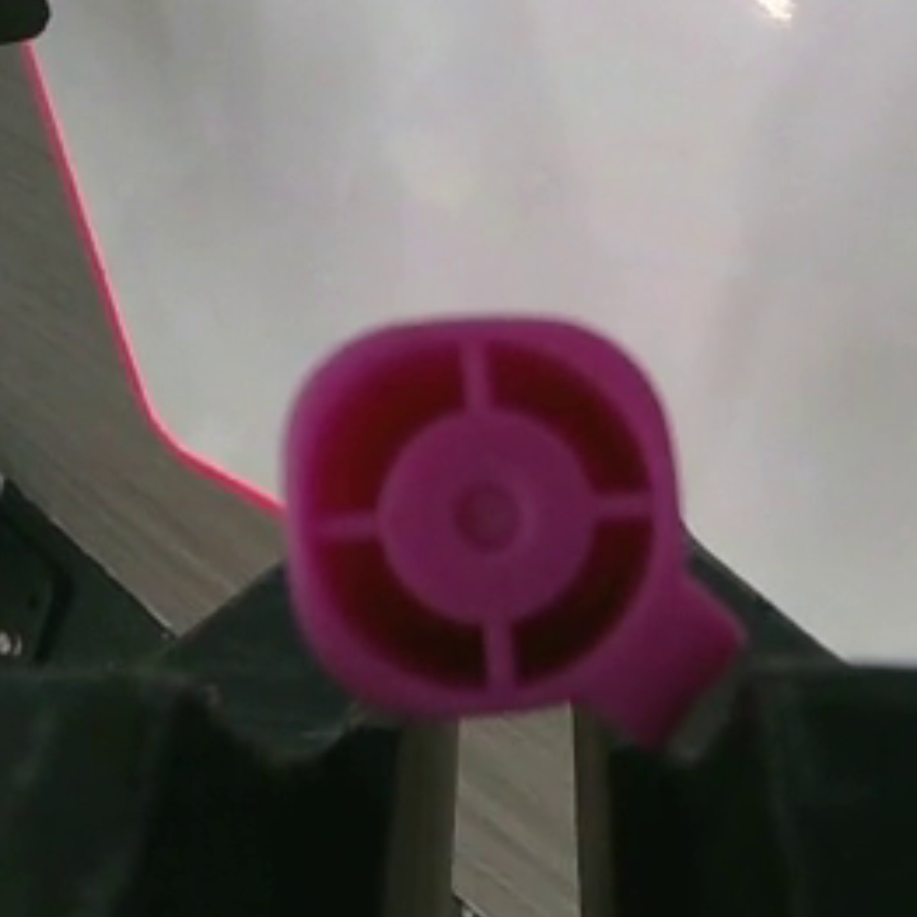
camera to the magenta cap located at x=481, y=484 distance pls 6.3 cm
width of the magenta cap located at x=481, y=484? 1.8 cm
